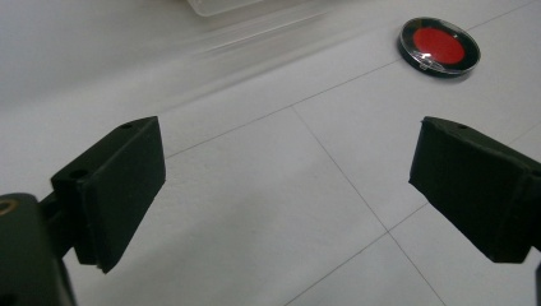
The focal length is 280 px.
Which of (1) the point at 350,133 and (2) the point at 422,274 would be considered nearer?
(2) the point at 422,274

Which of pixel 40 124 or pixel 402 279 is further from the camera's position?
pixel 40 124

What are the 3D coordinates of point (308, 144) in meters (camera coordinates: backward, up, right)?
(-0.163, 0.005, 0.022)

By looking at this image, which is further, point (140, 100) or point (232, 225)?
point (140, 100)

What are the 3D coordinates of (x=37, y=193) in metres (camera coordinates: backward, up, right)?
(-0.133, -0.019, -0.113)

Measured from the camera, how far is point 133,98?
0.167 m

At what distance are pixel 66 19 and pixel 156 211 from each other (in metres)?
0.165

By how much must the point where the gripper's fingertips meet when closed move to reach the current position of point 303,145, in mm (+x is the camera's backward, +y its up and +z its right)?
(-55, 0, 14)

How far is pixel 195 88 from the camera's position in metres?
0.176

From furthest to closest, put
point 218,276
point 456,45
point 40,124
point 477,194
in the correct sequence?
point 456,45 > point 40,124 > point 218,276 > point 477,194

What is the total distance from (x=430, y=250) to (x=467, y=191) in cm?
8.1

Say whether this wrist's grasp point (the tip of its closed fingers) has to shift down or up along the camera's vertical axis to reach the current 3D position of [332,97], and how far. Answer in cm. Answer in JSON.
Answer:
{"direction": "up", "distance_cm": 3.2}

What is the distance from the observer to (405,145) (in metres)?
0.170

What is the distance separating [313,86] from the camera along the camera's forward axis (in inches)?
7.39

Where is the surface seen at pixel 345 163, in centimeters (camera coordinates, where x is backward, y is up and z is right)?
(-16.0, -0.6, 4.3)

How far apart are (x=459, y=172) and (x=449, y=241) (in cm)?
8.9

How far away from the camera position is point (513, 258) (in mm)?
69

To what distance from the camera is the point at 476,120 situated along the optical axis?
0.188 metres

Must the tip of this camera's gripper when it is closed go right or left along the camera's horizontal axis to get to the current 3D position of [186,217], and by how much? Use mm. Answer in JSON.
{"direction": "left", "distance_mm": 45}

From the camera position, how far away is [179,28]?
0.204 metres

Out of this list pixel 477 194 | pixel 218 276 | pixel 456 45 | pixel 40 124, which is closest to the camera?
pixel 477 194

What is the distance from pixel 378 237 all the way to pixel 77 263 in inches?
5.55

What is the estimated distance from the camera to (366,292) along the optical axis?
127 millimetres

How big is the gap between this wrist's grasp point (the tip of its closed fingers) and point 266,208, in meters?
0.048

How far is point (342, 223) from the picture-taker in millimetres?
142

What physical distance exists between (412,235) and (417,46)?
0.147 metres
